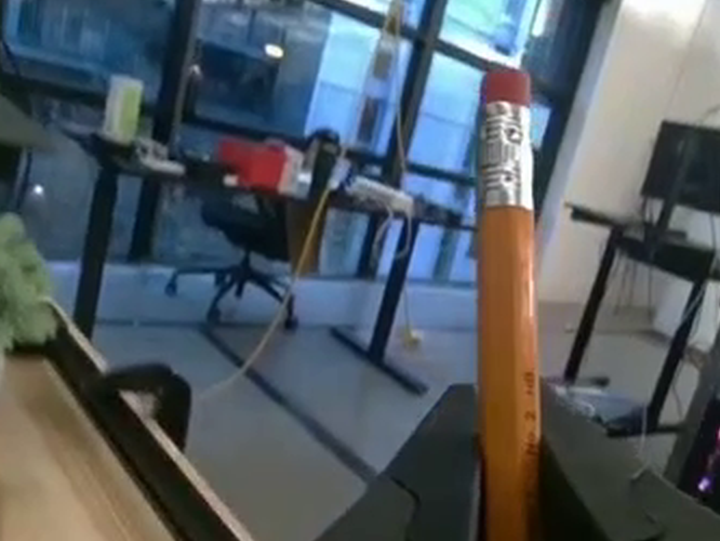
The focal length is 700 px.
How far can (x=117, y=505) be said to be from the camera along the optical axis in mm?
438

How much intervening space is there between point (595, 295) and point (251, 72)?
85.13 inches

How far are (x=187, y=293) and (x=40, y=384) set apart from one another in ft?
10.16

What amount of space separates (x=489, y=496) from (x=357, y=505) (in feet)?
0.07

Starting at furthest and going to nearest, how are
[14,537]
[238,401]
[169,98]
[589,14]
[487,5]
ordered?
[589,14] → [487,5] → [169,98] → [238,401] → [14,537]

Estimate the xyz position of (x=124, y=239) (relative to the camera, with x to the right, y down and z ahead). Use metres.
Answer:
(-1.176, -0.155, 3.675)

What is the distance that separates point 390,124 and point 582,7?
5.474 feet

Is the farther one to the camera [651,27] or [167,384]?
[651,27]

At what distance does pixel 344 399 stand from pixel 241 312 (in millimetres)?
939

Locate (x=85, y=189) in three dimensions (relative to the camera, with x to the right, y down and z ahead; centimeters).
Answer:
(-131.2, -38.9, 353.5)

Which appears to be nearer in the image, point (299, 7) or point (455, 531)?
point (455, 531)

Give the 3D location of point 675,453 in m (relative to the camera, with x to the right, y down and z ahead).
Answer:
(1.231, 0.712, 2.597)

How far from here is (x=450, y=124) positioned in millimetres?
4546

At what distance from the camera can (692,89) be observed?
193.64 inches

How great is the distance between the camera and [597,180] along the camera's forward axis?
4848 mm

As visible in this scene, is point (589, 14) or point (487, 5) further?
point (589, 14)

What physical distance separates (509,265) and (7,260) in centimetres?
45.3

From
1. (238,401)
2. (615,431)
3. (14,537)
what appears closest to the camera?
(14,537)

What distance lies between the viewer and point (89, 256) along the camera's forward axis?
247.5cm

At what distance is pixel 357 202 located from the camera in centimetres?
278.4

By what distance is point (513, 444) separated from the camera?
0.268 feet

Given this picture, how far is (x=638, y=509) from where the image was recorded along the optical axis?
0.206ft

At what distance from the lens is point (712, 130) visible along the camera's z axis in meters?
2.64
